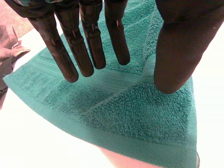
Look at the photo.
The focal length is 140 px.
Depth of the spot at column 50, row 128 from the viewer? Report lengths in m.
0.190 metres
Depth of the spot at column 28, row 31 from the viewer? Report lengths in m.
0.648 metres
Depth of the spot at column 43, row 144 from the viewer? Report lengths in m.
0.179 metres
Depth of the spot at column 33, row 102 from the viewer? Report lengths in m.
0.236 metres
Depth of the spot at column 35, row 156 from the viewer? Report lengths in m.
0.171 metres
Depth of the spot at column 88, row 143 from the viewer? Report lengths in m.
0.157 metres
